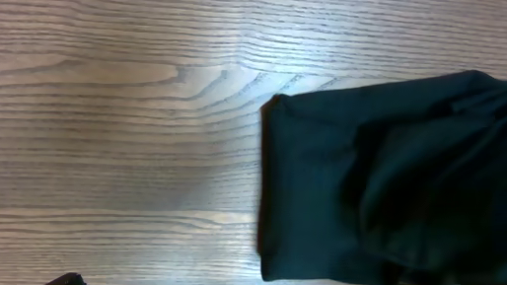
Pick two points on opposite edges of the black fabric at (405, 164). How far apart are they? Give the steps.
Real size ≈ 17.6 cm
Opposite edges: (405, 82), (406, 270)
Apparent size = √((406 − 405)² + (270 − 82)²) = 188 px
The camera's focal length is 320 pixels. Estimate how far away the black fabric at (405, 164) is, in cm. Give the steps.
Distance from the camera = focal length × real size ÷ apparent size = 320 × 17.6 ÷ 188 = 30.0 cm
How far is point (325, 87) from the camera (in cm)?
27.2
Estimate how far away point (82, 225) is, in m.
0.280
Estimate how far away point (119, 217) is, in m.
0.282
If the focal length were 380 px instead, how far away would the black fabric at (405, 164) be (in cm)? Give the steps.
Distance from the camera = focal length × real size ÷ apparent size = 380 × 17.6 ÷ 188 = 35.6 cm
